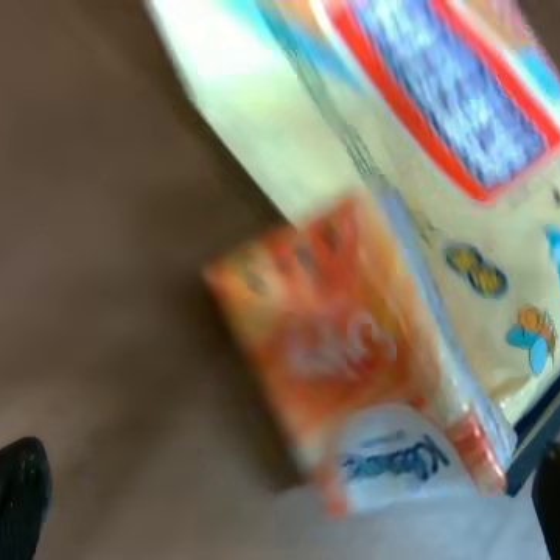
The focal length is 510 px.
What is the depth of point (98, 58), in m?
0.161
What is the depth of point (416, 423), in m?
0.116
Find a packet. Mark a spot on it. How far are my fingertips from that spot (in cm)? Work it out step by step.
Where the fingertips would meet: pixel (291, 464), depth ~ 9.5 cm
Packet: pixel (395, 427), depth ~ 11.7 cm
Ahead = object depth - fingertip depth = 11.7 - 9.5 = 2.2 cm
Right of the fingertips ~ 2.4 cm
Down from the fingertips ~ 0.0 cm
Total distance = sqrt(ahead**2 + right**2 + down**2) = sqrt(2.2**2 + 2.4**2 + 0.0**2) = 3.3 cm
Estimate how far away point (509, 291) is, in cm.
14.4
